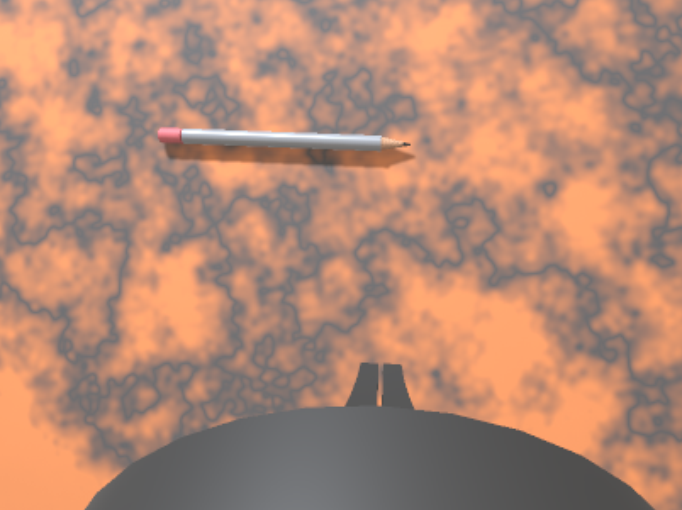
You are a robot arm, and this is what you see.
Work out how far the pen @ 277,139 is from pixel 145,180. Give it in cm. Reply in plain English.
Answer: I get 7.9 cm.
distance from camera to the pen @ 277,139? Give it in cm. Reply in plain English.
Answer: Depth: 28.8 cm.
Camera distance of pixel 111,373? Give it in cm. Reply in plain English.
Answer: It's about 30.3 cm away.
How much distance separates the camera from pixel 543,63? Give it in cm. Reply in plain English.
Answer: Its depth is about 28.1 cm.
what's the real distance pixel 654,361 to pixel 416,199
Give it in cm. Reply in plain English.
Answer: About 14.7 cm apart.
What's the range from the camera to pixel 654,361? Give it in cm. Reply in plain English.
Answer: About 26.8 cm from the camera.
